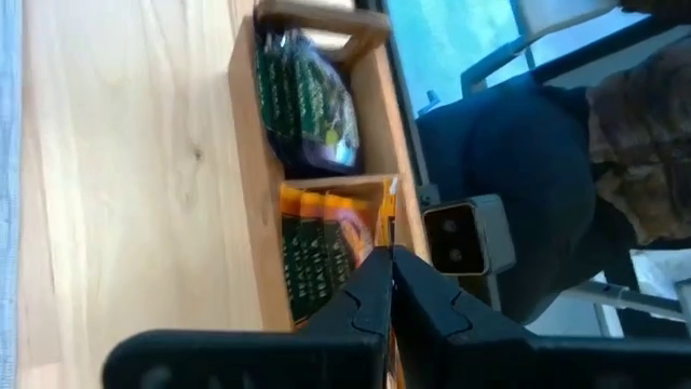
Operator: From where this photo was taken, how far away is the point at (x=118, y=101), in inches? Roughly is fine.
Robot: Looks like 7 in.
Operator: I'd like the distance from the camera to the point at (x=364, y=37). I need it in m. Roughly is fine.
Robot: The point at (x=364, y=37) sits about 0.19 m away.
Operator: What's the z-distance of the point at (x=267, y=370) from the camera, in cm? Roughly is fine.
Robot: The camera is 4 cm from the point at (x=267, y=370).
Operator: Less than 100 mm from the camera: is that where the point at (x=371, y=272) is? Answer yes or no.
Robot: Yes
